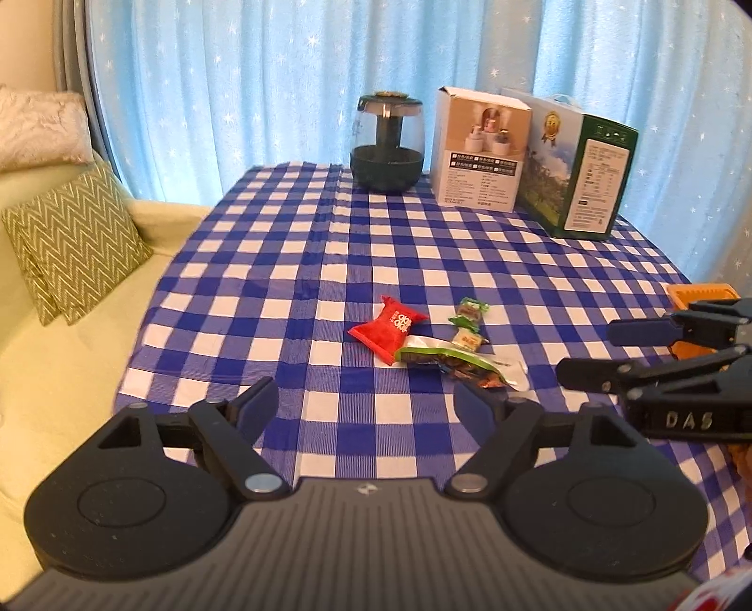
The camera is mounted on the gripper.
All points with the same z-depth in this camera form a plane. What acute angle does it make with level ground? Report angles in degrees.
Approx. 48 degrees.
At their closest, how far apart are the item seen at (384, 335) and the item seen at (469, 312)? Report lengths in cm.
Approx. 2.8cm.
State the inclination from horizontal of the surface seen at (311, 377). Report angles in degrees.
Approx. 0 degrees.
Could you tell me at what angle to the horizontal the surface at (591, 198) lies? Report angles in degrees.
Approx. 89 degrees.
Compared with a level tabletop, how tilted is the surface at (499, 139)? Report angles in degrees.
Approx. 88 degrees.
